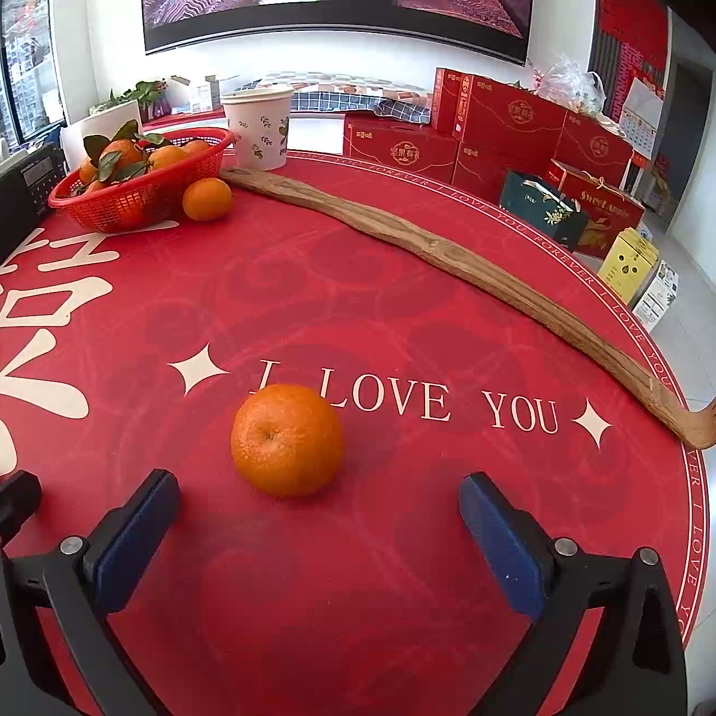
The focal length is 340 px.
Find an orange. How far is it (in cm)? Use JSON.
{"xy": [286, 441], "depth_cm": 9.0}
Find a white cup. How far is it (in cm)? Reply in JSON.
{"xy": [258, 115], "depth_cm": 23.2}
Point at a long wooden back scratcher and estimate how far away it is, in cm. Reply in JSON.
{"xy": [408, 237], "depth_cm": 19.3}
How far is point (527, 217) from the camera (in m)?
0.85
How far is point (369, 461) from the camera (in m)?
0.12
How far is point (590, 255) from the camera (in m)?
1.01
